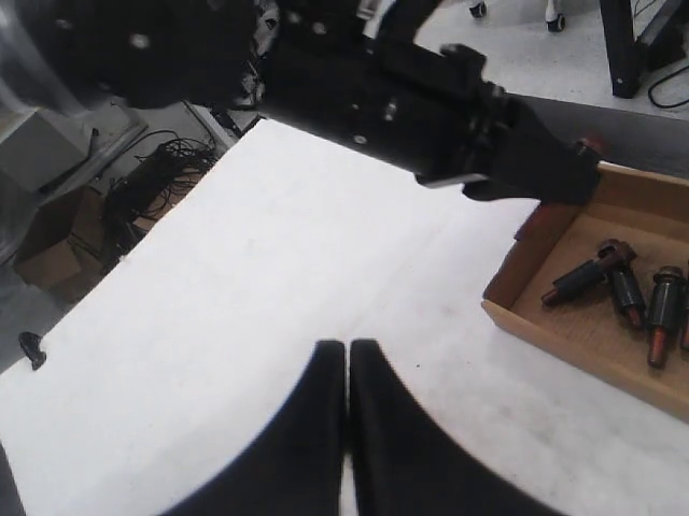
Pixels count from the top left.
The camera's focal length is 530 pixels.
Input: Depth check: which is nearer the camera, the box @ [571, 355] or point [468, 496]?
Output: Point [468, 496]
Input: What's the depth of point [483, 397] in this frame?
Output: About 399 millimetres
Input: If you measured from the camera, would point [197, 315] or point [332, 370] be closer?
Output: Point [332, 370]
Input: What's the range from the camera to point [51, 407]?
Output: About 619 millimetres
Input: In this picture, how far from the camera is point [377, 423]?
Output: About 82 millimetres
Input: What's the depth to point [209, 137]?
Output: About 2442 millimetres
